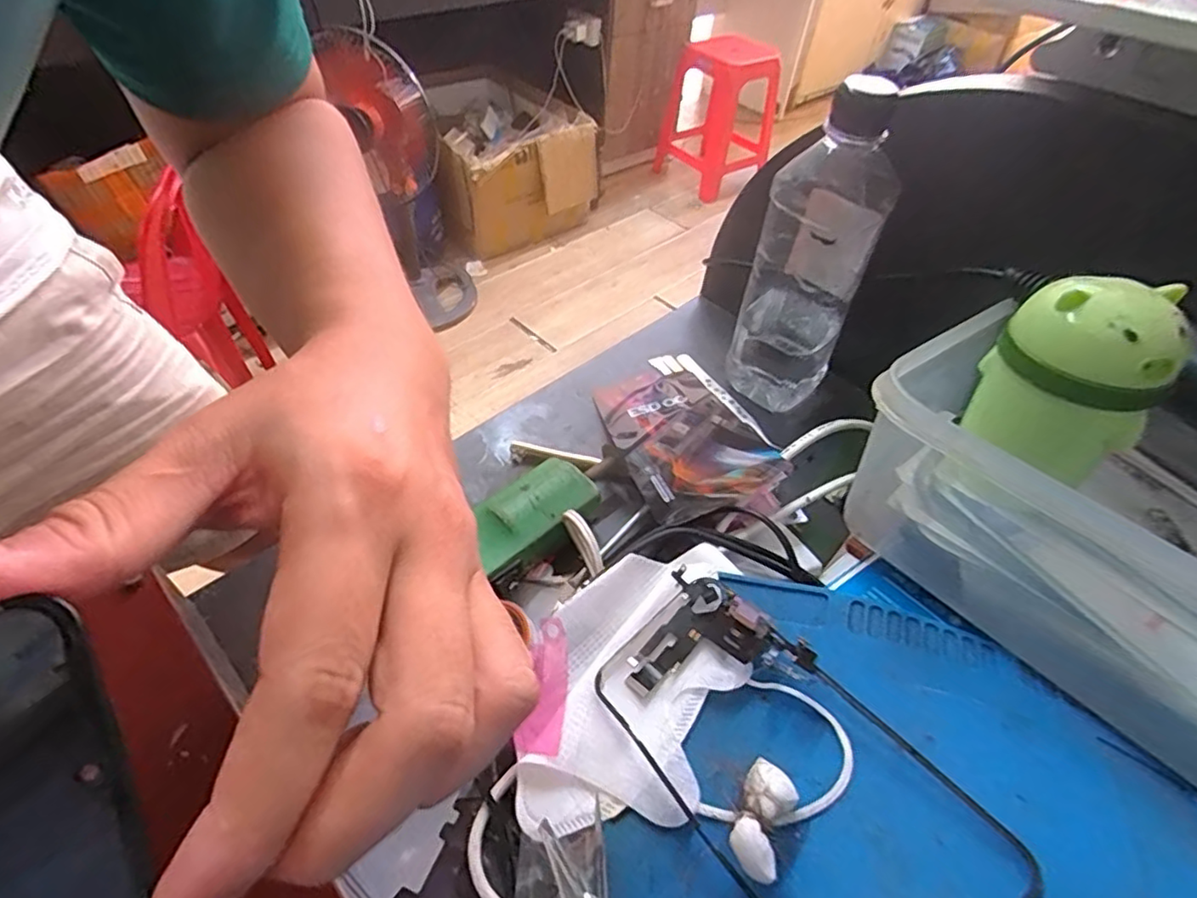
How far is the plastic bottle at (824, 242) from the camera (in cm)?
38.3
